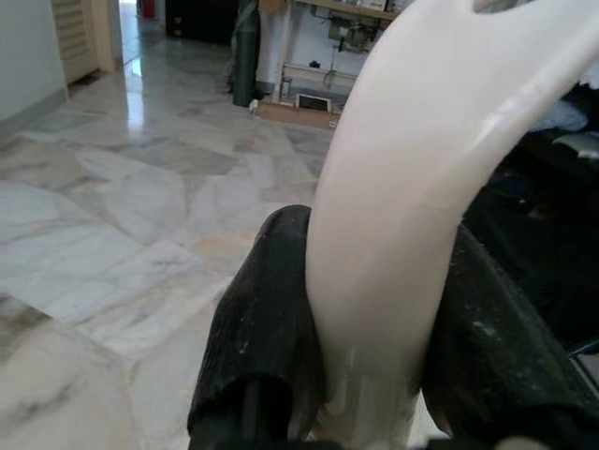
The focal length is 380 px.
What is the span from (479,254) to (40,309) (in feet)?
3.675

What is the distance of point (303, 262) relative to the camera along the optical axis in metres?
0.063

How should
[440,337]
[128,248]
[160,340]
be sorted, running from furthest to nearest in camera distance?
[128,248], [160,340], [440,337]

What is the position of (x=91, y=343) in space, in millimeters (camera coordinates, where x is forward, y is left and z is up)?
(888, 490, -290)

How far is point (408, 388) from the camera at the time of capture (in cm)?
6.4

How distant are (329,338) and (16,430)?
0.956 m

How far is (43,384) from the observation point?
0.803 metres

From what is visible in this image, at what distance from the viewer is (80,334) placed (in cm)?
90.2

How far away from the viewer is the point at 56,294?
97.7 centimetres

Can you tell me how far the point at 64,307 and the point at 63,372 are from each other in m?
0.182

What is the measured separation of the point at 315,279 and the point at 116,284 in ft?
3.663

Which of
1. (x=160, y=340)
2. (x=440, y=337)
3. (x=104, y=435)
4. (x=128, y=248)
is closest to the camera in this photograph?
(x=440, y=337)

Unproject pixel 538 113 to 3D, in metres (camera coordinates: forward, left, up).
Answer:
(0.069, -0.043, 0.019)

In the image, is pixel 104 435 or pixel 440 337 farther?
pixel 104 435

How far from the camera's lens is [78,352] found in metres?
0.865

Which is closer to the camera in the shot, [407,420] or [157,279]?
[407,420]

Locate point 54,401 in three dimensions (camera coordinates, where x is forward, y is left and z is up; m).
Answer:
(0.783, 0.507, -0.376)

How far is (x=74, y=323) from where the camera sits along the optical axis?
91.9cm

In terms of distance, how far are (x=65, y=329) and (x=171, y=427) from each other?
0.362 metres

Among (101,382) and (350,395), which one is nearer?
(350,395)

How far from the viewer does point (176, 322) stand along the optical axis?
973 mm

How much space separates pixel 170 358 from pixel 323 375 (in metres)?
0.935

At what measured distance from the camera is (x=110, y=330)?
922mm
